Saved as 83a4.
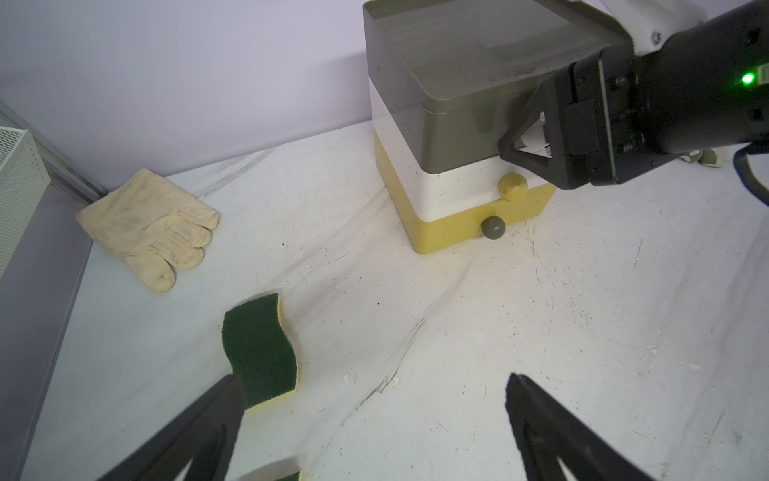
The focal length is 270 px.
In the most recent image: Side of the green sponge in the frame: left.
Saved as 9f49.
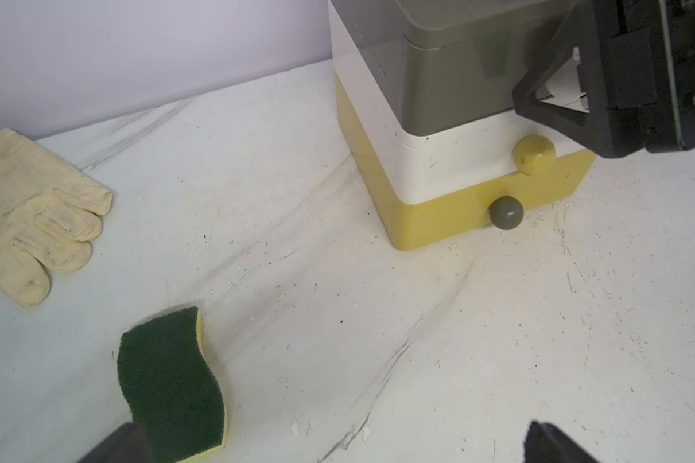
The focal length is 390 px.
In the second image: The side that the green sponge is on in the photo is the left.
